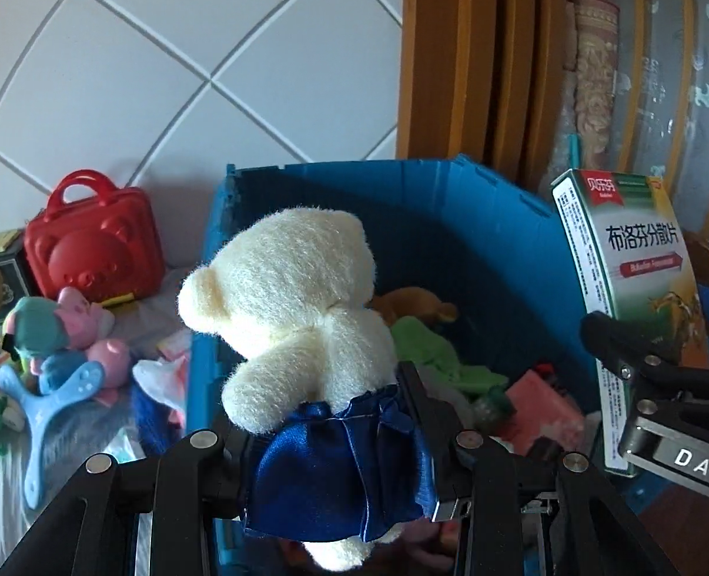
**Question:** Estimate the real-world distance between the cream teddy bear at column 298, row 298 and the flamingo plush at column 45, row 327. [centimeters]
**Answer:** 57.2

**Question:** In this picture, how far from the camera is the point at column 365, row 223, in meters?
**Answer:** 0.614

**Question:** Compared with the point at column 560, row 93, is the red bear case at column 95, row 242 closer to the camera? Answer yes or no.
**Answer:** Yes.

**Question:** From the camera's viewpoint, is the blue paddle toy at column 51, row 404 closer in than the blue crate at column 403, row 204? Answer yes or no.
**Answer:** Yes.

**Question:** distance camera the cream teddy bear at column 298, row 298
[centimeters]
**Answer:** 8.6

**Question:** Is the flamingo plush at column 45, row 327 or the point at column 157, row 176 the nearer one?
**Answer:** flamingo plush at column 45, row 327

